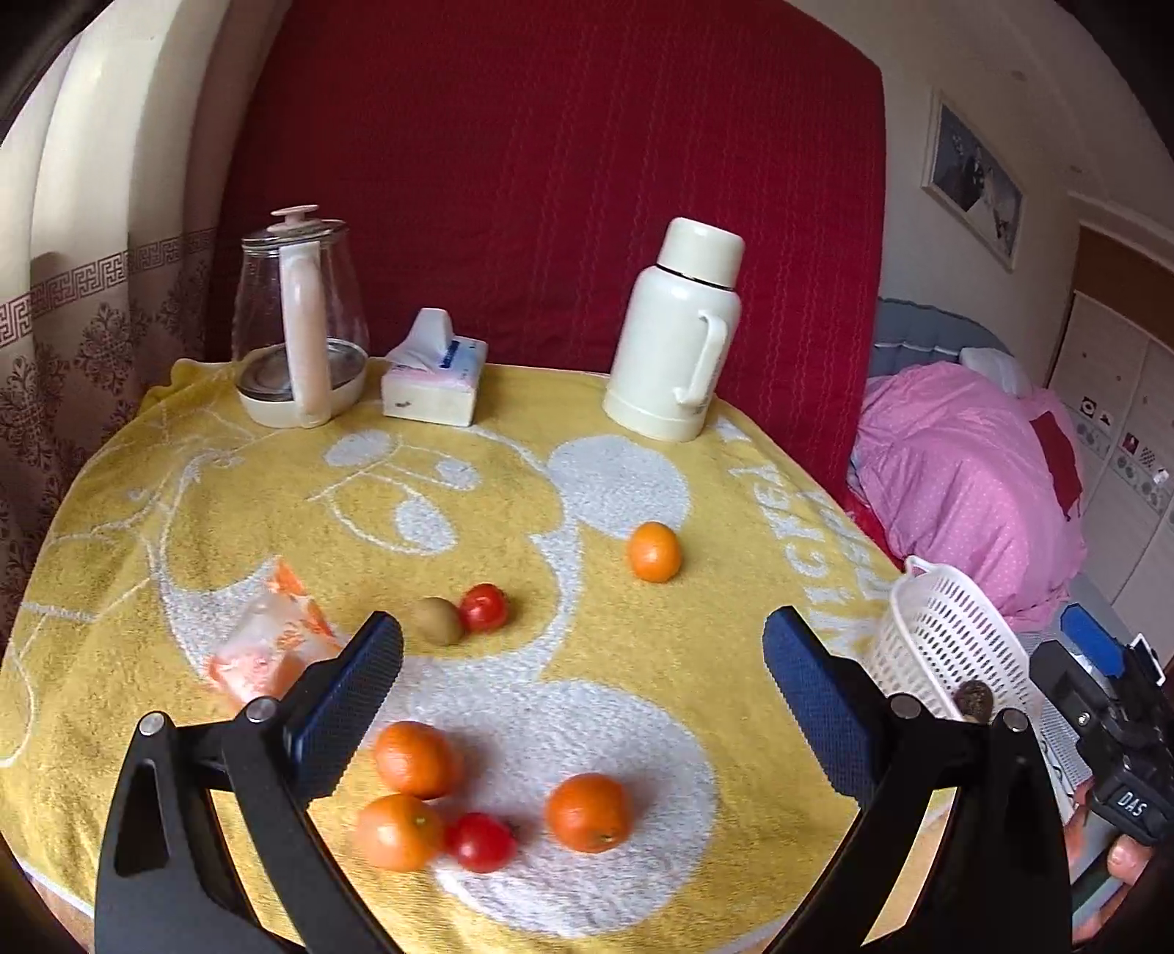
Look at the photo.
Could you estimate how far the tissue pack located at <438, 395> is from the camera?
42 cm
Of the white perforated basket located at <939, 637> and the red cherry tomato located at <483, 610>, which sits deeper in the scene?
The white perforated basket
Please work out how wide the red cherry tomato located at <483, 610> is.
3 cm
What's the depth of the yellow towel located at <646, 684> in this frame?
25 cm
